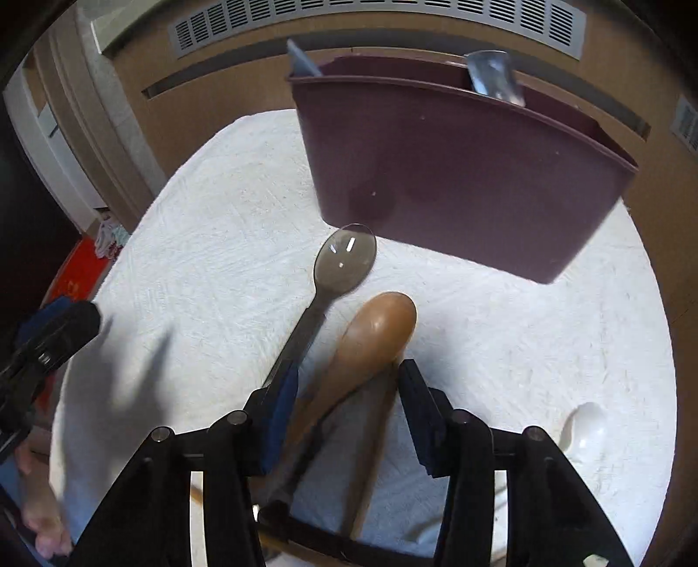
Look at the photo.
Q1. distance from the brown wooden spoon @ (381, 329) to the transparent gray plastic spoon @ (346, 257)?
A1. Around 50 mm

